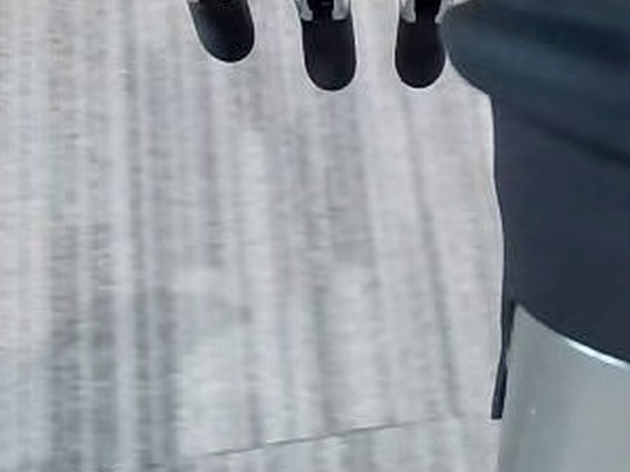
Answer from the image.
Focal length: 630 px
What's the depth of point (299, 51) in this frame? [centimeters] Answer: 40.0 centimeters
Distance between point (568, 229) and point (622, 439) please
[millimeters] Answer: 26 millimeters
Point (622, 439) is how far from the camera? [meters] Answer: 0.070 meters
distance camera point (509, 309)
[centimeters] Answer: 7.7 centimeters
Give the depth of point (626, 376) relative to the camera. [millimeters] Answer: 66 millimeters
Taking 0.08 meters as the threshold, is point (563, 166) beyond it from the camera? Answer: no
